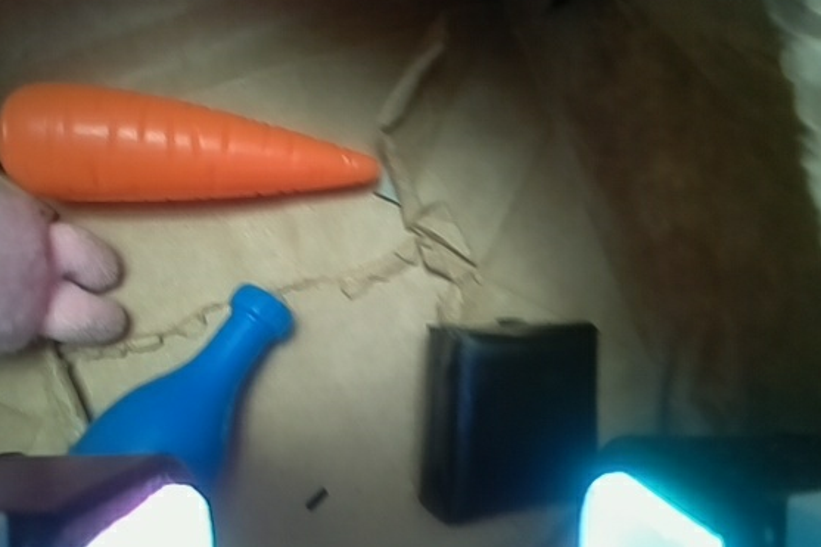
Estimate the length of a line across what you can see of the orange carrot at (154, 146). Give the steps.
Real span: about 2.6 cm
Endpoints: (154, 96), (154, 202)
Apparent span = 202 - 96 = 106 px
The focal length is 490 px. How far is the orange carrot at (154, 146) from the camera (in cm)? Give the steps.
Depth = focal length * real span / apparent span = 490 * 2.6 / 106 = 12.0 cm
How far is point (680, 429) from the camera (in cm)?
13.5
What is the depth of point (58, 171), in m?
0.114
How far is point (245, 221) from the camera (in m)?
0.137
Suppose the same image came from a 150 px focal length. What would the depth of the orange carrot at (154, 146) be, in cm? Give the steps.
Depth = focal length * real span / apparent span = 150 * 2.6 / 106 = 3.7 cm
